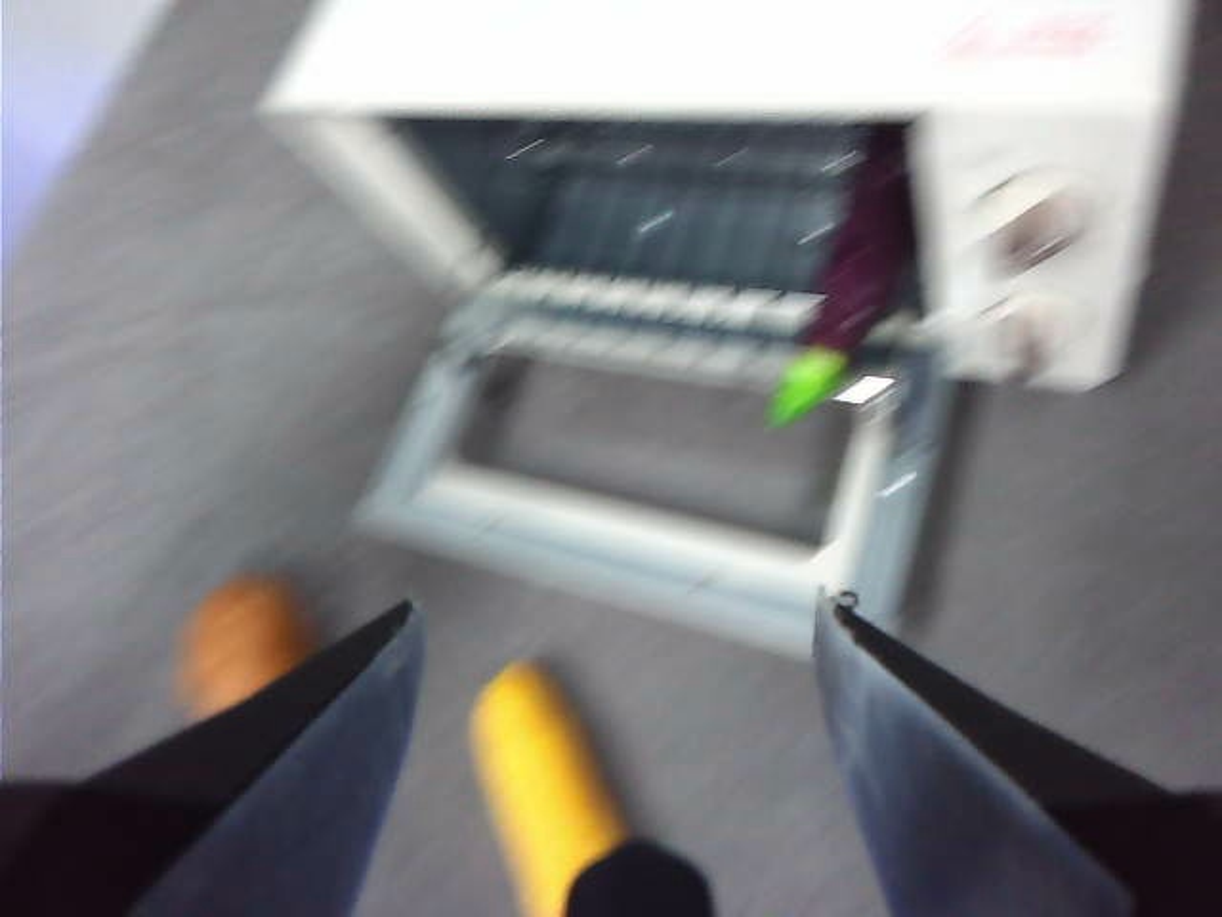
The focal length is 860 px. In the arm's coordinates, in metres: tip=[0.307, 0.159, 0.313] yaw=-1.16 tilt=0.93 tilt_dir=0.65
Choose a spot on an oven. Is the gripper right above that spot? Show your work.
Oven: at (764, 58)
Spot straight below the gripper: (824, 840)
Error right in the image ≈ 0.026 m (as if seen from straight overhead; perspective puts the point's pixel left of the landing spot)
Error up in the image ≈ 0.229 m
Image right, in the arm's axes = (cos(yaw), sin(yaw)) = (cos(-1.16), sin(-1.16)) = (0.399, -0.917)
Image up, in the arm's axes = (-sin(yaw), cos(yaw)) = (0.917, 0.399)
Move = error right · image right + error up · image up = 0.026 · (0.399, -0.917) + 0.229 · (0.917, 0.399) = (0.220, 0.068) m
New position = tip + move = (0.307, 0.159) + (0.220, 0.068) = (0.527, 0.227) m
Length of the move = √(0.220² + 0.068²) = 0.230 m
Lined up (within 0.02 m)? 0.230 ≥ 0.02, so no
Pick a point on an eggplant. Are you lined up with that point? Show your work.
Eggplant: at (858, 268)
Spot straight below the gripper: (824, 840)
Error right in the image ≈ 0.049 m
Error up in the image ≈ 0.208 m
Image right, in the arm's axes = (cos(yaw), sin(yaw)) = (cos(-1.16), sin(-1.16)) = (0.399, -0.917)
Image up, in the arm's axes = (-sin(yaw), cos(yaw)) = (0.917, 0.399)
Move = error right · image right + error up · image up = 0.049 · (0.399, -0.917) + 0.208 · (0.917, 0.399) = (0.210, 0.038) m
New position = tip + move = (0.307, 0.159) + (0.210, 0.038) = (0.517, 0.197) m
Length of the move = √(0.210² + 0.038²) = 0.213 m
Lined up (within 0.02 m)? 0.213 ≥ 0.02, so no
